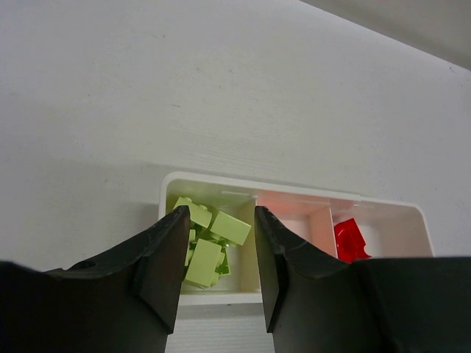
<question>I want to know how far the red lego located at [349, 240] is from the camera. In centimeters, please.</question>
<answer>32.5</answer>
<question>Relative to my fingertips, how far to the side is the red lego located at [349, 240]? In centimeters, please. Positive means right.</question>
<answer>13.4</answer>
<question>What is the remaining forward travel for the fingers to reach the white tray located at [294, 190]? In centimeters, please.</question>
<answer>8.0</answer>
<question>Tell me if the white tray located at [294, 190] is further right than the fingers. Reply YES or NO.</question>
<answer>YES</answer>
